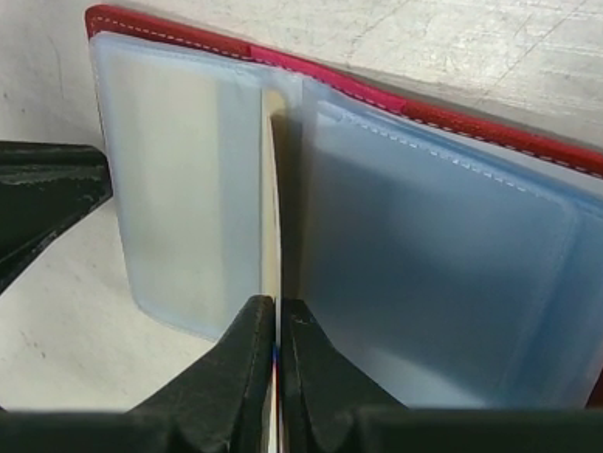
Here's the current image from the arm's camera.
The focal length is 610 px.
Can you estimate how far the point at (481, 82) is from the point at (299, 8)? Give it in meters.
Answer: 0.043 meters.
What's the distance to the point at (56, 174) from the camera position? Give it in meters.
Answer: 0.187 meters.
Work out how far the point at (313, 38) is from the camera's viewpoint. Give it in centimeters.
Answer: 13.2 centimeters.
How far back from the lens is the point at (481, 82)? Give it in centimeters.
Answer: 11.3 centimeters.
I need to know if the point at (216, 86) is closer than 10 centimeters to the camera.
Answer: No.
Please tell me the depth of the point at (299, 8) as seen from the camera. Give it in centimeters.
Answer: 13.1 centimeters.
